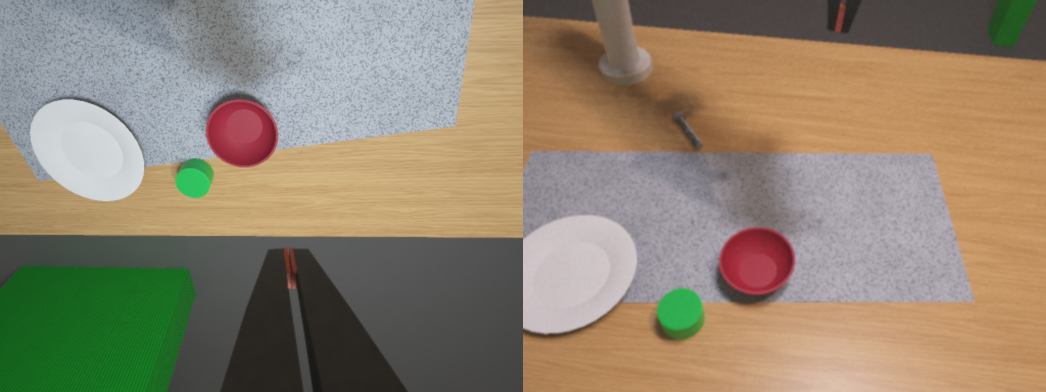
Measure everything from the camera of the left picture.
To center the bowl at (x=242, y=133) on the tool axis, the gripper moves 3.9 cm to the left and 1.4 cm up.
The cylinder at (x=194, y=178) lies ahead of the gripper tips, along the gripper axis, by 30.8 cm.
Relative to my fingers, the plate at (x=87, y=150) is on my left.
The left/right gap between the gripper fingers and the cylinder at (x=194, y=178) measures 10.6 cm to the left.
Along the camera's viewing axis, the bowl at (x=242, y=133) is 44.0 cm out.
For the fingertips to be even with the plate at (x=87, y=150), the arm must advance 34.0 cm.
